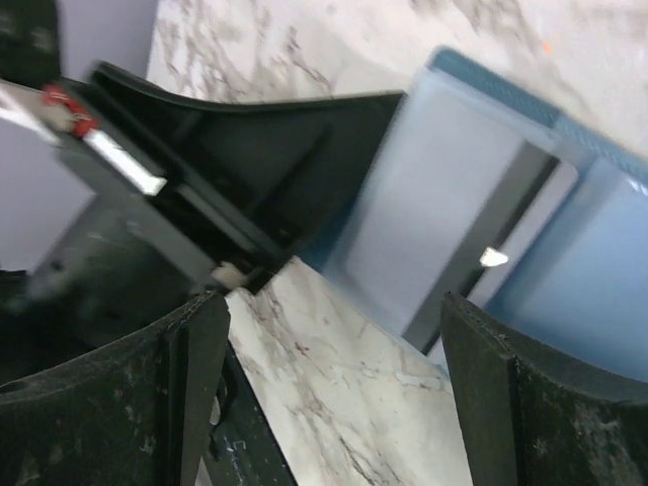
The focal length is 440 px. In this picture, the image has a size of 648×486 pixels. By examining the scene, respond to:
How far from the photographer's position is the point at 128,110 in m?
0.163

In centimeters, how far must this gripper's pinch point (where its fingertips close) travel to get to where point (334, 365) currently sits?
10.2

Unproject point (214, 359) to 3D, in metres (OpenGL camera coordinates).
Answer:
(-0.033, -0.035, -0.135)

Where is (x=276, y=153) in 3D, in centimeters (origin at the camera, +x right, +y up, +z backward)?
(-1.8, 3.4, -16.9)

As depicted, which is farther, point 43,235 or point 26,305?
point 43,235

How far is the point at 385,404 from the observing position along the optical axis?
0.685ft

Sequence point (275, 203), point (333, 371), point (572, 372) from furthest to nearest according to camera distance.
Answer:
point (333, 371) > point (275, 203) > point (572, 372)

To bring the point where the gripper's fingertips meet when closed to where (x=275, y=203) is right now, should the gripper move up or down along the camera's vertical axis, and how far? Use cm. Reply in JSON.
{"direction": "up", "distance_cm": 3.5}

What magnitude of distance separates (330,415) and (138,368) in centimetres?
17.8

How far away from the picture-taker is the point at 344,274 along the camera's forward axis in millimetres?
183

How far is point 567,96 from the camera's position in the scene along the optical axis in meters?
0.134

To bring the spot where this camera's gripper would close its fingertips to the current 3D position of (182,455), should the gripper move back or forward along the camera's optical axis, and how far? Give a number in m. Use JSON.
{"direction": "back", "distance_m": 0.039}

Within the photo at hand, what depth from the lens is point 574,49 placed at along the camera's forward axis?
5.18 inches

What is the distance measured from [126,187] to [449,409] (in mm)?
150

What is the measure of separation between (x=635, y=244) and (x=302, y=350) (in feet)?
0.635

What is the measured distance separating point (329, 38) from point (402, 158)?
10.8 centimetres

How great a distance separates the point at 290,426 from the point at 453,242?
7.56 inches

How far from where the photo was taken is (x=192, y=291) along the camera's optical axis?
17.8 cm

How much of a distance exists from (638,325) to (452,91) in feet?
0.285

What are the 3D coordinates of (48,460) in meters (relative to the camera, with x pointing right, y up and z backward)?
(-0.039, -0.031, -0.064)

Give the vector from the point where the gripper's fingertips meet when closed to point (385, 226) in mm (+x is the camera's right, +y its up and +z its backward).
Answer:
(20, 26, -15)

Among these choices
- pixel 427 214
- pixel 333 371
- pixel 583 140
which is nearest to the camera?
pixel 583 140

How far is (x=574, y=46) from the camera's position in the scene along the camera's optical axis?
0.432 ft

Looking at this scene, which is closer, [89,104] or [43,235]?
[89,104]

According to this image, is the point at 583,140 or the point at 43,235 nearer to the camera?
the point at 583,140

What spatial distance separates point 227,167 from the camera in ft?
0.552

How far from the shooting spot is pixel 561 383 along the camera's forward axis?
6.9cm
